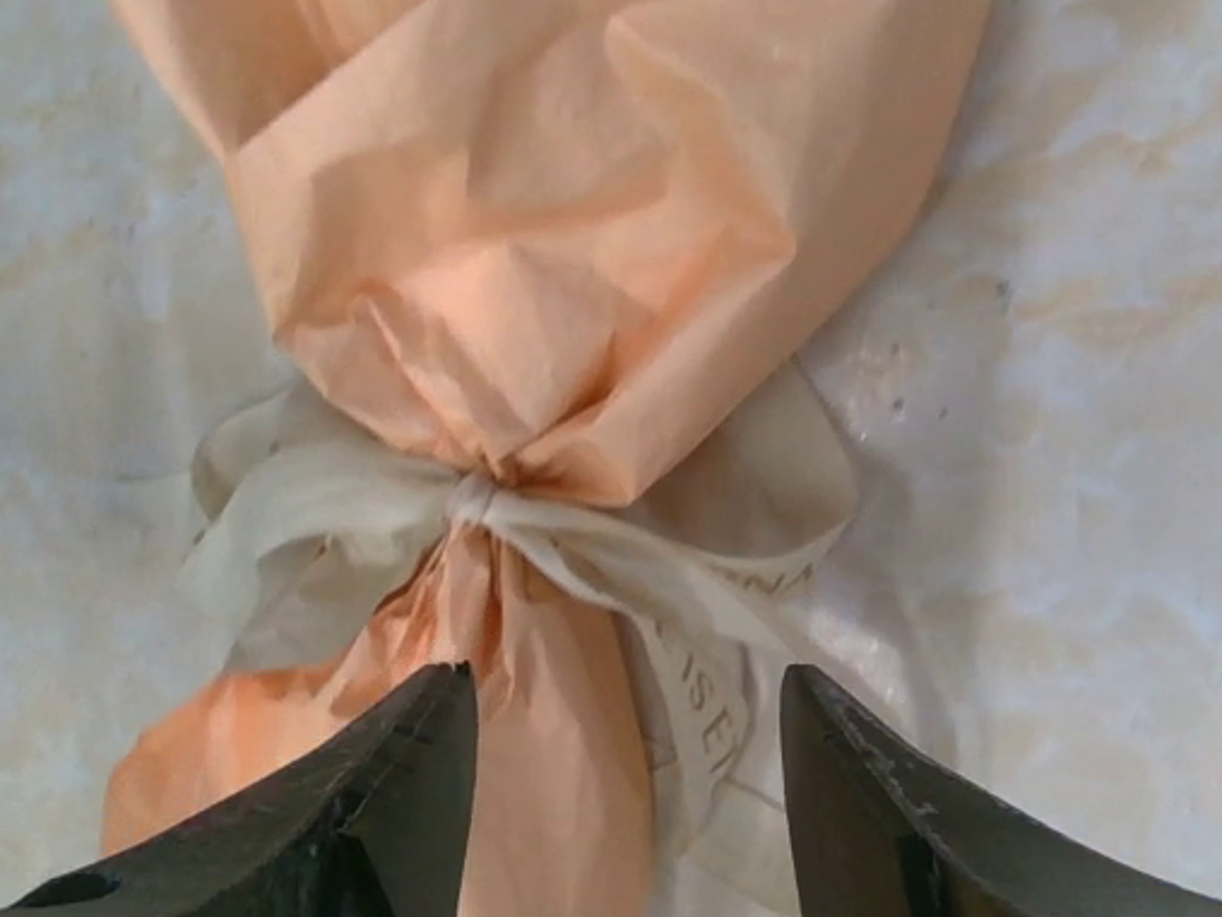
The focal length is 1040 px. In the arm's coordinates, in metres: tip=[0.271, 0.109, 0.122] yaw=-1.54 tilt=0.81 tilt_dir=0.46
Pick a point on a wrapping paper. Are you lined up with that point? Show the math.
Wrapping paper: at (580, 157)
Where the gripper would land if lowered vertically: (784, 578)
Offset right in the picture ≈ -0.025 m
Offset up in the picture ≈ 0.082 m
Picture right, in the arm's axes = (cos(yaw), sin(yaw)) = (cos(-1.54), sin(-1.54)) = (0.031, -1.000)
Picture up, in the arm's axes = (-sin(yaw), cos(yaw)) = (1.000, 0.031)
Move = offset right · picture right + offset up · picture up = -0.025 · (0.031, -1.000) + 0.082 · (1.000, 0.031) = (0.081, 0.028) m
New position = tip + move = (0.271, 0.109) + (0.081, 0.028) = (0.352, 0.137) m
Length of the move = √(0.081² + 0.028²) = 0.086 m
Lined up (within 0.02 m)? 0.086 ≥ 0.02, so no
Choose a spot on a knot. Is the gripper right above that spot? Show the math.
Knot: at (472, 492)
Where the gripper would land if lowered vertically: (784, 578)
Offset right in the picture ≈ -0.061 m
Offset up in the picture ≈ 0.019 m
Picture right, in the arm's axes = (cos(yaw), sin(yaw)) = (cos(-1.54), sin(-1.54)) = (0.031, -1.000)
Picture up, in the arm's axes = (-sin(yaw), cos(yaw)) = (1.000, 0.031)
Move = offset right · picture right + offset up · picture up = -0.061 · (0.031, -1.000) + 0.019 · (1.000, 0.031) = (0.017, 0.062) m
New position = tip + move = (0.271, 0.109) + (0.017, 0.062) = (0.288, 0.171) m
Length of the move = √(0.017² + 0.062²) = 0.064 m
Lined up (within 0.02 m)? 0.064 ≥ 0.02, so no
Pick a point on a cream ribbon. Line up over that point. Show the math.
Cream ribbon: at (330, 511)
Where the gripper would land if lowered vertically: (784, 578)
Offset right in the picture ≈ -0.092 m
Offset up in the picture ≈ 0.014 m
Picture right, in the arm's axes = (cos(yaw), sin(yaw)) = (cos(-1.54), sin(-1.54)) = (0.031, -1.000)
Picture up, in the arm's axes = (-sin(yaw), cos(yaw)) = (1.000, 0.031)
Move = offset right · picture right + offset up · picture up = -0.092 · (0.031, -1.000) + 0.014 · (1.000, 0.031) = (0.011, 0.092) m
New position = tip + move = (0.271, 0.109) + (0.011, 0.092) = (0.282, 0.201) m
Length of the move = √(0.011² + 0.092²) = 0.093 m
Lined up before the move (within 0.02 m)? 0.093 ≥ 0.02, so no
